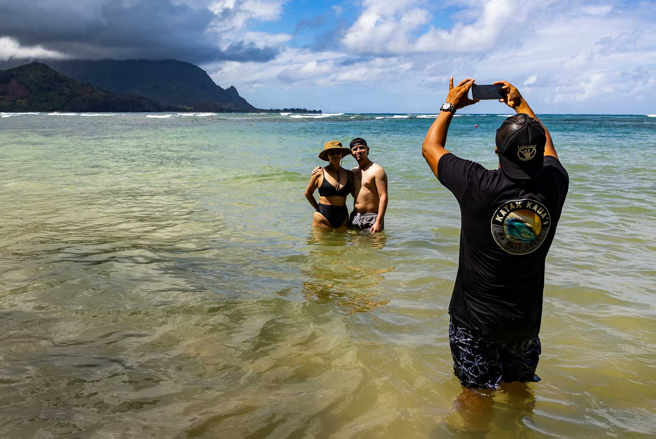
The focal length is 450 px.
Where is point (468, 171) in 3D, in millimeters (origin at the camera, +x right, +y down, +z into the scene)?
(733, -251, 2361)

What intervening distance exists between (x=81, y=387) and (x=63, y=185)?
9889mm

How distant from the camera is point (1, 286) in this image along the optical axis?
458 cm

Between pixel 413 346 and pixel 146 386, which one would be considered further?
pixel 413 346

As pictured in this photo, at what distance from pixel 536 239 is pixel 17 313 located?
13.6ft

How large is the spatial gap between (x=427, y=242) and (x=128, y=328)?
14.4 ft

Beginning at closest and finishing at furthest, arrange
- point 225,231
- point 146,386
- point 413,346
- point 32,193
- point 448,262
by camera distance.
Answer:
point 146,386, point 413,346, point 448,262, point 225,231, point 32,193

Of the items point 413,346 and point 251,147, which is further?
point 251,147

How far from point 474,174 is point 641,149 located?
23.7 meters

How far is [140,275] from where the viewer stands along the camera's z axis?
16.7ft

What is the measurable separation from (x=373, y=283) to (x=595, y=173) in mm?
10998

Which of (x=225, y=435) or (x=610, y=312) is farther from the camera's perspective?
(x=610, y=312)

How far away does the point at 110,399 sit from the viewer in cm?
279

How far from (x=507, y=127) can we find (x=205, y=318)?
2.99 meters

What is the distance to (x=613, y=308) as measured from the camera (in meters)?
4.43

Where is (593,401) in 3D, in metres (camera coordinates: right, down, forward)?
(1.77, 1.21, 3.02)

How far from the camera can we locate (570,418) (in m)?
2.83

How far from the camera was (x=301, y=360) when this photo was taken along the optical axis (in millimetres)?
3441

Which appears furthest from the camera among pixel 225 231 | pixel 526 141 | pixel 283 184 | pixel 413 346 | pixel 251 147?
pixel 251 147

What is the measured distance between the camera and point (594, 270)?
5.43 meters

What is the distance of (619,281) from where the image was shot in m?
5.09

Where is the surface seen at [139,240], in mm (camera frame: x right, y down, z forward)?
(-2740, 306, 6566)

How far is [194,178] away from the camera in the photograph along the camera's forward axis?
13.0m
